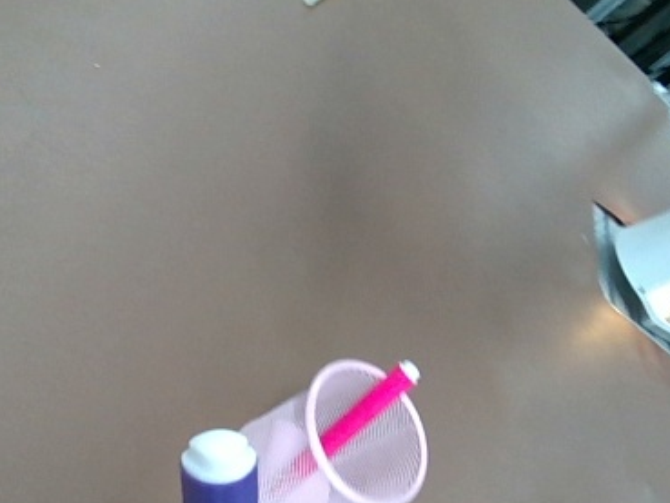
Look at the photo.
the pink pen at x=365, y=416 observed depth	40.9 centimeters
closer to camera (the spot at pixel x=610, y=0 vs the spot at pixel x=385, y=91)	the spot at pixel x=385, y=91
camera-to-spot at pixel x=164, y=278 distance	49.5 centimeters
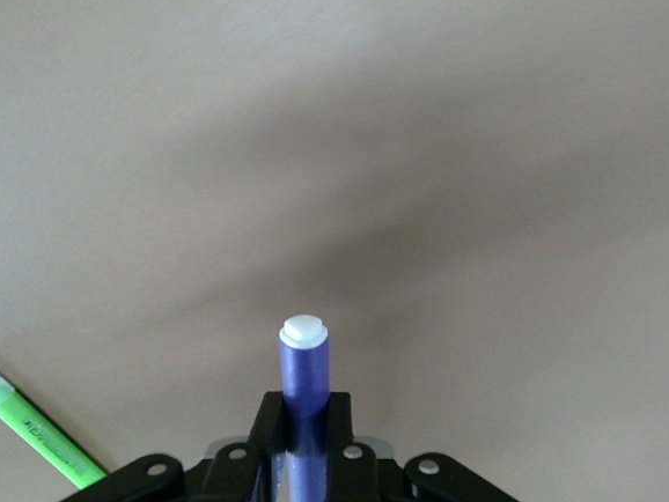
the purple pen at x=304, y=393 observed depth	14.8 centimeters
closer to camera (the spot at pixel x=85, y=191 vs the spot at pixel x=370, y=371)	the spot at pixel x=85, y=191
camera-to-green pen at x=29, y=428 distance	28.2 centimeters
